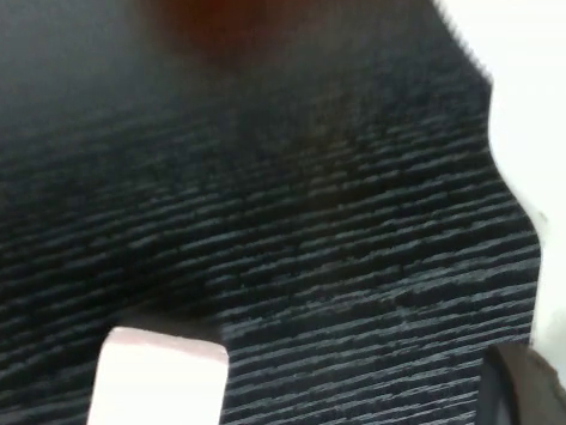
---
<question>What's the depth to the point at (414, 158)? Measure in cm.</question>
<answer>24.8 centimeters</answer>
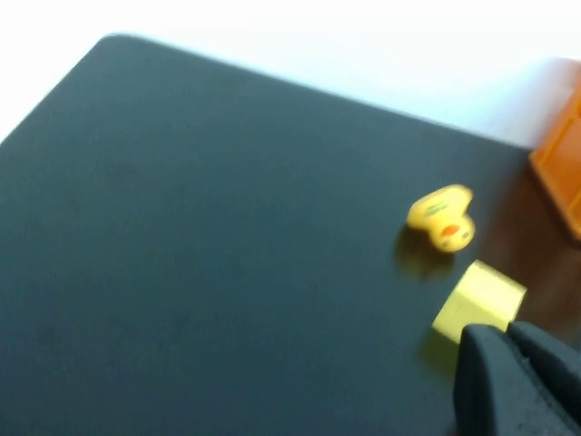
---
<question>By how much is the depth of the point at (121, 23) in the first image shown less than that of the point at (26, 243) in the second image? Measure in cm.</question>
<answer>8.6 centimeters</answer>
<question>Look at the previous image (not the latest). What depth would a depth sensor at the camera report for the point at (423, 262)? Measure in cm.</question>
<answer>24.6 centimeters</answer>
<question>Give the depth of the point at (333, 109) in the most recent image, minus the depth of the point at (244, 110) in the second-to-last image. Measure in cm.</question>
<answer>33.3 centimeters</answer>
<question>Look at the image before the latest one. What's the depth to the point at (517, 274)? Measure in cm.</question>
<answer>24.9 centimeters</answer>
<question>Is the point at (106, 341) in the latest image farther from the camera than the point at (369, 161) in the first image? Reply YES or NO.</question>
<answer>YES</answer>
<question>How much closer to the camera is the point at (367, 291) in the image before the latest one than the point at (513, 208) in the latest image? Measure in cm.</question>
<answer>26.5 centimeters</answer>
